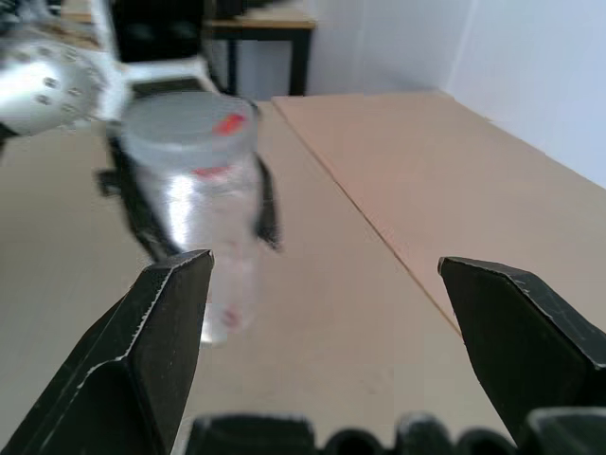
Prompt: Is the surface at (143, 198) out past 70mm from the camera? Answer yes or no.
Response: yes

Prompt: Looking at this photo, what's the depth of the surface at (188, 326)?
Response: 8.3cm

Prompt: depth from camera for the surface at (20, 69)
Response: 20.5cm

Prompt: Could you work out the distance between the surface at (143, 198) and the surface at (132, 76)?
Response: 7.2cm

